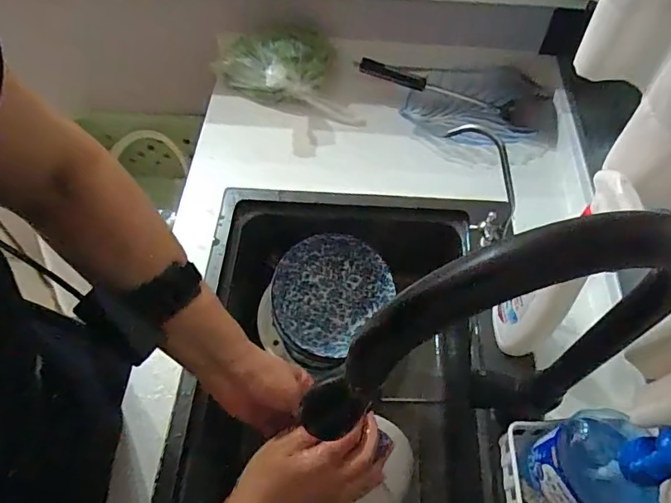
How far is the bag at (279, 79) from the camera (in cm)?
82.0
